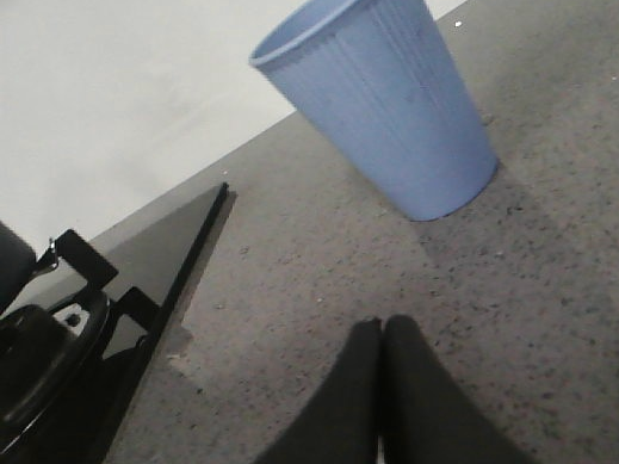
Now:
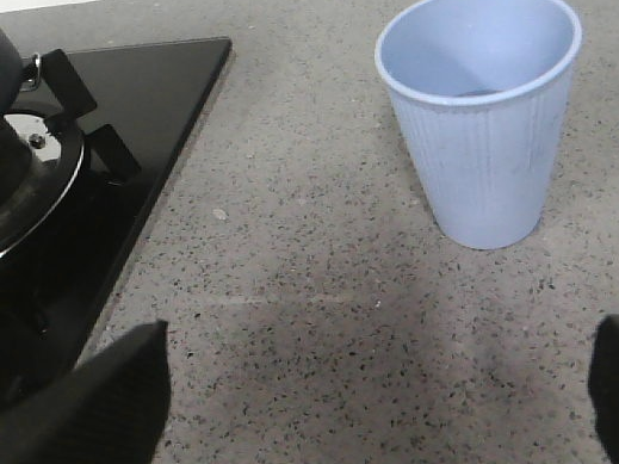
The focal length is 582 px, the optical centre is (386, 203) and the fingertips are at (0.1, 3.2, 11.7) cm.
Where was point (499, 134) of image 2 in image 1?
[363, 58]
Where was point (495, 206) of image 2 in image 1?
[421, 149]
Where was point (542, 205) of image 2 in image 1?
[490, 148]
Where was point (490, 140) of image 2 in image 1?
[359, 68]
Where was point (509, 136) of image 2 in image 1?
[376, 58]
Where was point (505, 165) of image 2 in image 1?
[396, 95]
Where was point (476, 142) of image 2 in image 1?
[349, 77]
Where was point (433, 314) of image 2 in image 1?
[411, 285]
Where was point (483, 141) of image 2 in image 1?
[354, 73]
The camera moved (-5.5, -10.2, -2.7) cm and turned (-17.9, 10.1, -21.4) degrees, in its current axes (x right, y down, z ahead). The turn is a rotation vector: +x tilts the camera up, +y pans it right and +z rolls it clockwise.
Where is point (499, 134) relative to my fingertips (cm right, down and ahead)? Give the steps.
Match in image 1: (363, 58)
Lens distortion: small
With the camera's turn undone = (363, 58) rotated by (17.9, -10.1, 21.4) degrees = (351, -178)
Shift in y = -178 − 134 = -312 px
Pixels from centre = -178 − 203 = -381 px
Depth = (focal length × move down − pixels from centre × move ahead) / shift = (582 × (-10.2) − (-381) × (-2.7)) / (-312) = (-5936.4 − 1028.7) / (-312) = -6965.1 / (-312) = 22.3 cm
Right of the camera = (x − centre x) × depth / focal length = (499 − 386) × 22.3 / 582 = 4.3 cm
Down from the camera = (y − centre y) × depth / focal length = (134 − 203) × 22.3 / 582 = -2.6 cm
Offset = (right, down, depth) − fingertips = (4.3, -2.6, 22.3) − (0.1, 3.2, 11.7) = (4.2, -5.8, 10.6) cm
If I closed now, would that point be between the fingertips? no
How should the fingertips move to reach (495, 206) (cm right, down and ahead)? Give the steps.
Match in image 1: (421, 149)
Lens distortion: small
With the camera's turn undone = (421, 149) rotated by (17.9, -10.1, 21.4) degrees = (373, -44)
Shift in y = -44 − 206 = -250 px
Pixels from centre = -44 − 203 = -247 px
Depth = (focal length × move down − pixels from centre × move ahead) / shift = (582 × (-10.2) − (-247) × (-2.7)) / (-250) = (-5936.4 − 666.9) / (-250) = -6603.3 / (-250) = 26.4 cm
Right of the camera = (x − centre x) × depth / focal length = (495 − 386) × 26.4 / 582 = 4.9 cm
Down from the camera = (y − centre y) × depth / focal length = (206 − 203) × 26.4 / 582 = 0.1 cm
Offset = (right, down, depth) − fingertips = (4.9, 0.1, 26.4) − (0.1, 3.2, 11.7) = (4.8, -3.1, 14.7) cm
If I closed now, would that point be between the fingertips? no
